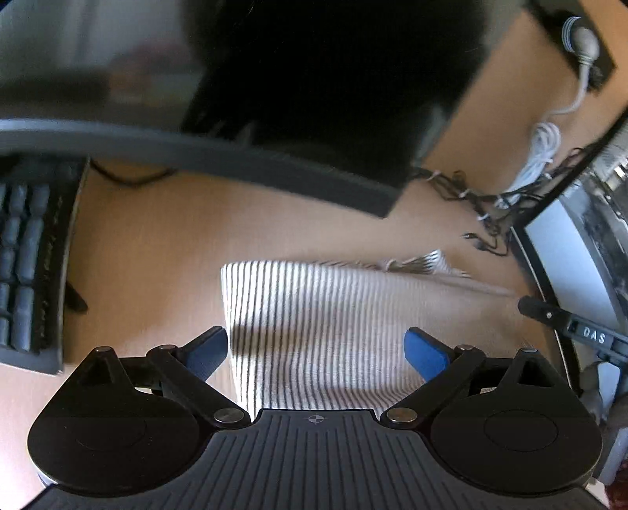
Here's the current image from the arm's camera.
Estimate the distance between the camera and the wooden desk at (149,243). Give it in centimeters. 19.3 cm
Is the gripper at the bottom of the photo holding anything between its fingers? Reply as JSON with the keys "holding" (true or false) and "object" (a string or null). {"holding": false, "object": null}
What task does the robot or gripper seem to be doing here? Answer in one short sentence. It seems to be about to handle the striped cloth, perhaps to pick it up or fold it.
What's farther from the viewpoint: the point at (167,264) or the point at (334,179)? the point at (167,264)
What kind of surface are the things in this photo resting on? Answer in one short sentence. They are resting on a light brown, wood-coloured desktop.
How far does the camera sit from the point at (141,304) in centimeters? 16.8 cm
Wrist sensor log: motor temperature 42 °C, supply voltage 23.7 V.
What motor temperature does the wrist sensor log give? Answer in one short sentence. The motor temperature is 42 °C.
